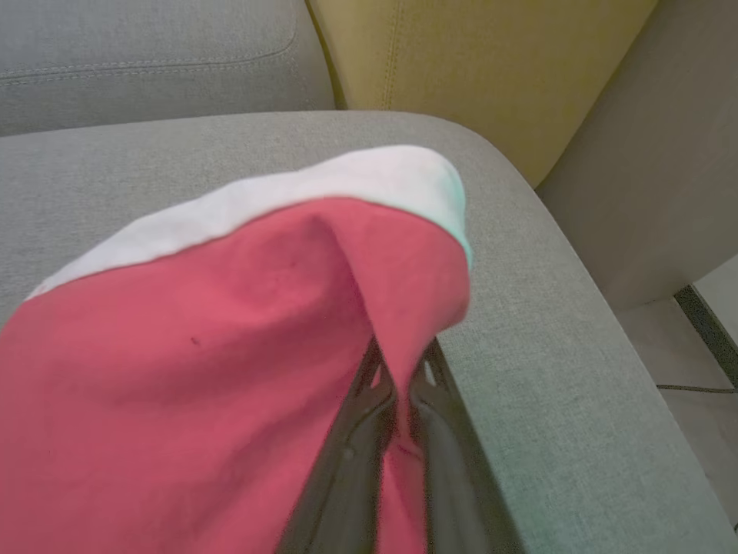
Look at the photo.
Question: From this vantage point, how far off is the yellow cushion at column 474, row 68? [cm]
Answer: 38.0 cm.

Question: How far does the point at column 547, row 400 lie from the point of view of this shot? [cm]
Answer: 18.4 cm.

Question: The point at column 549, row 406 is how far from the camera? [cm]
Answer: 18.2 cm.

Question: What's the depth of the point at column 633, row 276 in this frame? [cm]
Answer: 54.0 cm.

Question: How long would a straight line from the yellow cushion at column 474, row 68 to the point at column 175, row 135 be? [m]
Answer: 0.280 m.

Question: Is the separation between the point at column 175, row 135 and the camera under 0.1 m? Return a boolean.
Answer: False

